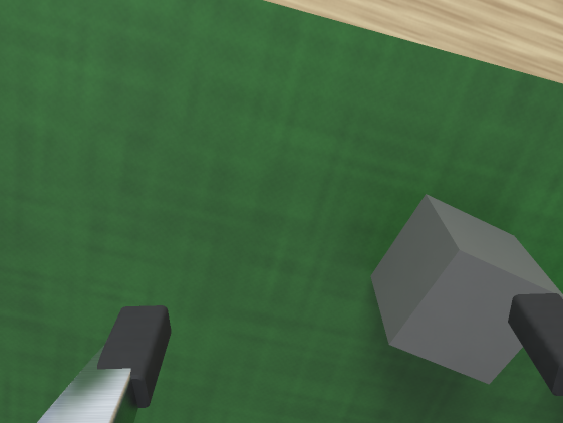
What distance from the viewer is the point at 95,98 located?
16.5cm

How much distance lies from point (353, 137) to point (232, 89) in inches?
1.70

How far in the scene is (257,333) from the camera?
0.207 meters

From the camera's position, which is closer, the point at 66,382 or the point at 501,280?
the point at 501,280

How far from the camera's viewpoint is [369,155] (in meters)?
0.172

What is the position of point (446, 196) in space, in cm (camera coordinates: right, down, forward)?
(5.9, -0.5, 17.9)

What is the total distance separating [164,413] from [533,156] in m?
0.186

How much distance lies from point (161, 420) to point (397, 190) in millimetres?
150

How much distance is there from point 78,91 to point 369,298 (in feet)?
0.424

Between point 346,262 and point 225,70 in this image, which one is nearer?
point 225,70

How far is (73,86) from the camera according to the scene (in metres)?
0.163

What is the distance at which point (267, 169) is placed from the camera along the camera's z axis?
175mm

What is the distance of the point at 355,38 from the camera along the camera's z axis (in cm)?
15.6

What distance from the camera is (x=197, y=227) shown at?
7.30 inches

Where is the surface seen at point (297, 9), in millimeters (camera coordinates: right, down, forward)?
(5, -61, 152)

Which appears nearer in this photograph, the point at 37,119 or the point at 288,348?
the point at 37,119

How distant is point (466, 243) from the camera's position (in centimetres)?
15.2
